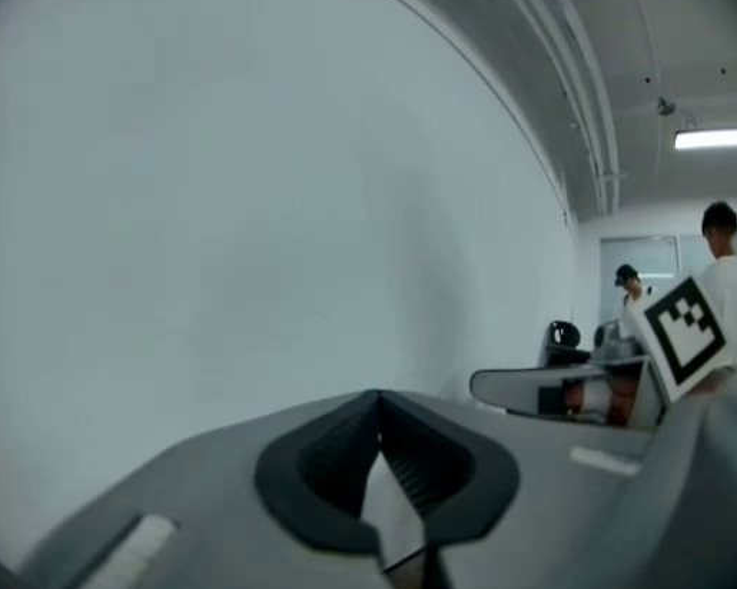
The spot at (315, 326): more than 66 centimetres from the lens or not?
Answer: No
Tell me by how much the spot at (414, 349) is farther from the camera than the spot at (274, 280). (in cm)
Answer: About 17.2 centimetres
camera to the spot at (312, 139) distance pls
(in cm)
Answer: About 31.1 centimetres
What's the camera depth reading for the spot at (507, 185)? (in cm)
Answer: About 72.3 centimetres
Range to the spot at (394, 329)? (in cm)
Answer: About 43.9 centimetres
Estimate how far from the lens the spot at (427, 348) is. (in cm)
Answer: About 50.0 centimetres
